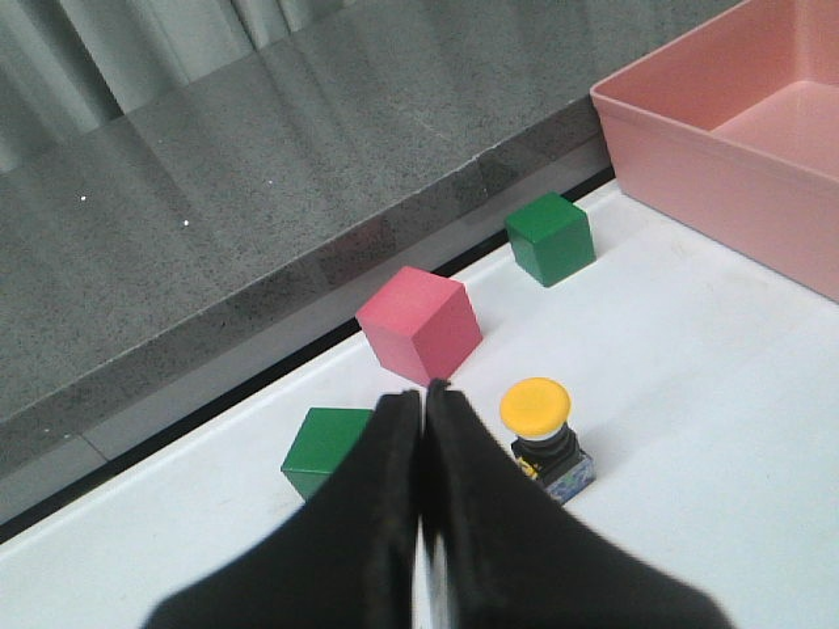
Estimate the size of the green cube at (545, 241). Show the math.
Physical size ~ 6.8 cm
Edge pixels: (516, 258), (587, 218)
Apparent size = sqrt((587 - 516)**2 + (258 - 218)**2) = 81 px
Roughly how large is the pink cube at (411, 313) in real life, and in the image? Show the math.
Physical size ~ 8.3 cm
Edge pixels: (383, 285), (460, 362)
Apparent size = sqrt((460 - 383)**2 + (362 - 285)**2) = 109 px
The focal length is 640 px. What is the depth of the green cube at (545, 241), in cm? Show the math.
Depth = focal length * physical size / apparent size = 640 * 6.8 / 81 = 53.7 cm
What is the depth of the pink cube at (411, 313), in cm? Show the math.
Depth = focal length * physical size / apparent size = 640 * 8.3 / 109 = 48.7 cm
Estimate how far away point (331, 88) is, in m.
0.766
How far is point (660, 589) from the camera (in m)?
0.061
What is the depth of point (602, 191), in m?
0.592
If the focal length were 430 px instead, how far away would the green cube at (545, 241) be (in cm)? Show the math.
Depth = focal length * physical size / apparent size = 430 * 6.8 / 81 = 36.1 cm
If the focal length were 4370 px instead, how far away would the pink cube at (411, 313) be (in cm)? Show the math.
Depth = focal length * physical size / apparent size = 4370 * 8.3 / 109 = 332.8 cm
